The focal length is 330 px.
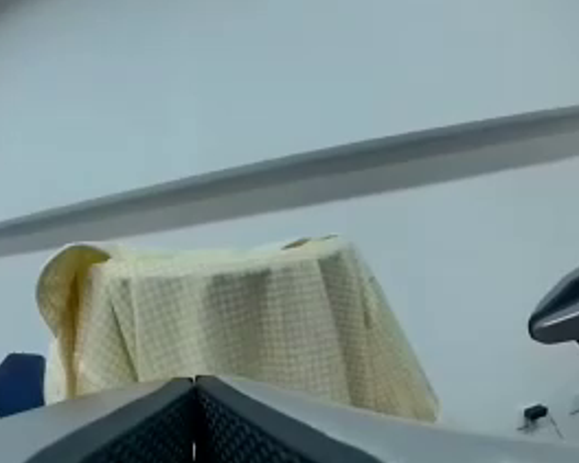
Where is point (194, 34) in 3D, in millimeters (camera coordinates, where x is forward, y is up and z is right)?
(1134, 780, -342)

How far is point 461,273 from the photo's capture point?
1161mm

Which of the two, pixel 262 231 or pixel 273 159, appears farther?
pixel 262 231

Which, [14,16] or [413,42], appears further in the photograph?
[14,16]

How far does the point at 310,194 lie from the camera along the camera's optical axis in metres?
1.203

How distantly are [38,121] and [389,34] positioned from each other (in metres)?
1.518

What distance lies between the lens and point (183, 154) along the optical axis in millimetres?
1122

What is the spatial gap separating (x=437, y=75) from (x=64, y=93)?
150.3cm

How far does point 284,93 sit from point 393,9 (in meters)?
0.525

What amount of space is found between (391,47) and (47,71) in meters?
1.500

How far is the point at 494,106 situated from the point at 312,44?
26.00 inches

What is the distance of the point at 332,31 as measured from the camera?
1.100 meters

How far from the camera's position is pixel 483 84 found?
3.498 ft

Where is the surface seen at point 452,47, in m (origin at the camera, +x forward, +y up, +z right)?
(1.073, 0.625, 0.604)

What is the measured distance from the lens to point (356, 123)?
108.1 cm

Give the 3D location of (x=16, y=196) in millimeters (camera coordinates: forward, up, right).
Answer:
(1171, 149, -1229)

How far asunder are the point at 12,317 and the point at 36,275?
307 mm

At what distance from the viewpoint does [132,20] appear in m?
1.155

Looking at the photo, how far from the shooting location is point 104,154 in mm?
1143

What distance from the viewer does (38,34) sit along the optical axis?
3.905ft
